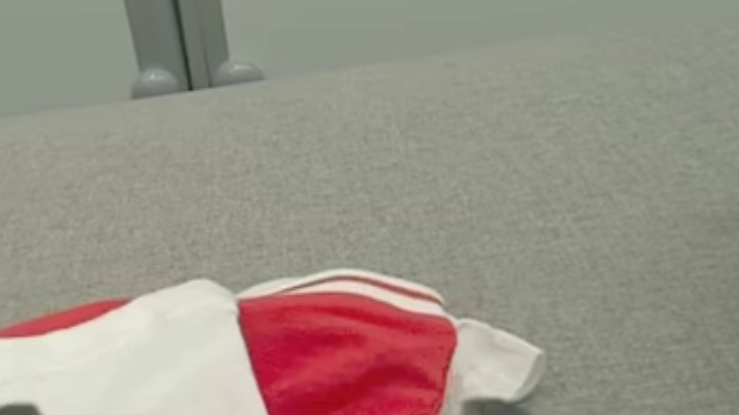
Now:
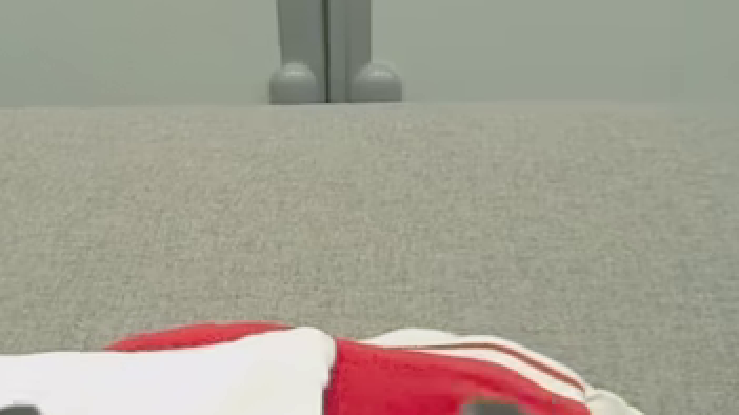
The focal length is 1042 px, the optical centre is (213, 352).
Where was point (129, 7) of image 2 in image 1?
out of view
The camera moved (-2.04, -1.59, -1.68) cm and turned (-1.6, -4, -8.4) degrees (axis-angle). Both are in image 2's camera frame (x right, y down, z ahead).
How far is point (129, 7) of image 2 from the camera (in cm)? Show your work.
Same point in image 1: out of view, so can't triangulate
Depth ≈ 83.1 cm
